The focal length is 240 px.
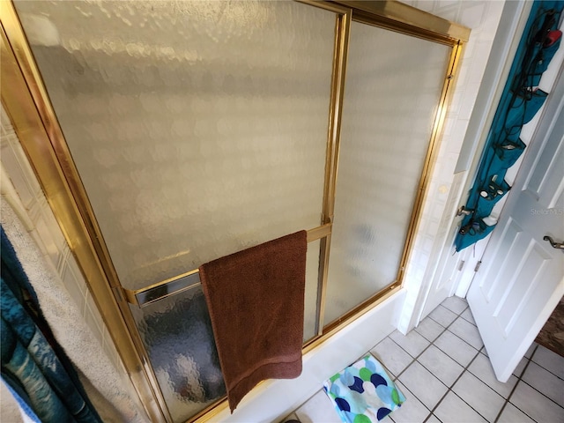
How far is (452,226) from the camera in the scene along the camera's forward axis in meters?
1.40

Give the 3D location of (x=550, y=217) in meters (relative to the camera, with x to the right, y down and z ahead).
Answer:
(1.22, 0.03, 1.09)

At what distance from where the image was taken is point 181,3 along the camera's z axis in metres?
0.51

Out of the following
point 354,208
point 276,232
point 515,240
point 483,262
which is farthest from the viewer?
point 483,262

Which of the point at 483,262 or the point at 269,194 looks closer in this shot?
the point at 269,194

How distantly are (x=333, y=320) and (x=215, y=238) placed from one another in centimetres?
89

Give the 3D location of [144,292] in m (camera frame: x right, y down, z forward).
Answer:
(-0.36, 0.21, 0.62)

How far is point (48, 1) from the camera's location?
406 millimetres

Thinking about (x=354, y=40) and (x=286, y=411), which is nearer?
(x=354, y=40)

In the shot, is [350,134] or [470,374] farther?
[470,374]

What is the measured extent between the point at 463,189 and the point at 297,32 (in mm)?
1204

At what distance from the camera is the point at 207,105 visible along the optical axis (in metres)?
0.59

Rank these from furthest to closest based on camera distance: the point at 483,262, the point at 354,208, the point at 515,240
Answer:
the point at 483,262, the point at 515,240, the point at 354,208

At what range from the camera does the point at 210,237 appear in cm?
72

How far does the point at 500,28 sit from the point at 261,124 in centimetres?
111

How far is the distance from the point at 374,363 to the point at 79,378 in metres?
1.50

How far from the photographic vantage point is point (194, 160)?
0.62m

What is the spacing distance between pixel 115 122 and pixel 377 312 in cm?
151

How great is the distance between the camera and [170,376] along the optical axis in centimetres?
81

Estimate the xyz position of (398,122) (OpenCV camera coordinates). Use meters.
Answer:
(0.50, -0.38, 1.02)

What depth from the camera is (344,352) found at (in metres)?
1.34

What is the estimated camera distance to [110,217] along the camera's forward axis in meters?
0.56

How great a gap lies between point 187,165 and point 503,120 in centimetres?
157
